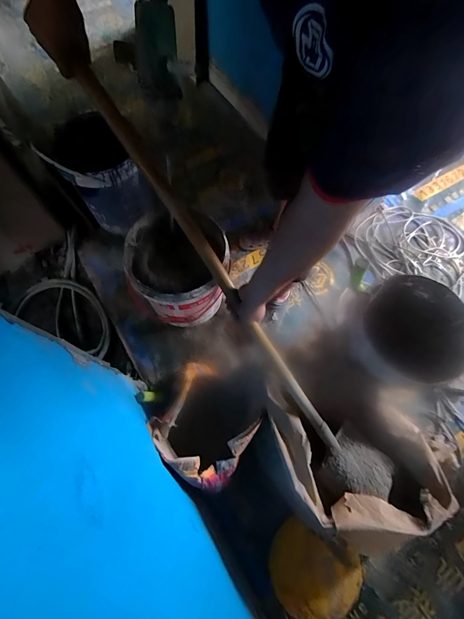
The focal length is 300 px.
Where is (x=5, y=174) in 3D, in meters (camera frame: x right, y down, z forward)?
(-0.839, -0.497, 1.100)

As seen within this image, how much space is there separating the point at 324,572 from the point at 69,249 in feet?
4.823

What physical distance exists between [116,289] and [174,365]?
41.0 cm

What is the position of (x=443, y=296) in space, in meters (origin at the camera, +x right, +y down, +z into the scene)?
(0.601, -0.036, 0.845)

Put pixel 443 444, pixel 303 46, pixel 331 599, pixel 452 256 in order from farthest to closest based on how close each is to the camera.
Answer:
pixel 452 256
pixel 443 444
pixel 331 599
pixel 303 46

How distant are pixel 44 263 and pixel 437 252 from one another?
5.604ft

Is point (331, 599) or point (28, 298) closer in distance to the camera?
point (331, 599)

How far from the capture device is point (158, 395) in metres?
0.890

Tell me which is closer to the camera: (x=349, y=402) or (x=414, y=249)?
(x=349, y=402)

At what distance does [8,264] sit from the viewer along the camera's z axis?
1.186 metres

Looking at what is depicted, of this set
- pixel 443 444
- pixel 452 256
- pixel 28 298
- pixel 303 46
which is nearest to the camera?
pixel 303 46

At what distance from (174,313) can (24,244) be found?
0.782 m

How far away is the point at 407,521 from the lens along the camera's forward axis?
70.1 centimetres

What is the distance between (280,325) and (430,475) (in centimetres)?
62.4

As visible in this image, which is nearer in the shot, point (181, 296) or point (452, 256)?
point (181, 296)

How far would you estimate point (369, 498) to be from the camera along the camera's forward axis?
2.424 feet

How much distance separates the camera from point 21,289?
1254 millimetres

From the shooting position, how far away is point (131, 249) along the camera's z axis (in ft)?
3.032

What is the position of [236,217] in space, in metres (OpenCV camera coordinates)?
(0.019, -0.440, 1.420)

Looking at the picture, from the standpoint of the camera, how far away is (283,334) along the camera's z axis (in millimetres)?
1143

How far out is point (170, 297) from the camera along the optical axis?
0.858m

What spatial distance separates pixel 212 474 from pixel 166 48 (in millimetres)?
1034

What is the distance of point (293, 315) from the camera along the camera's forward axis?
117.0 centimetres
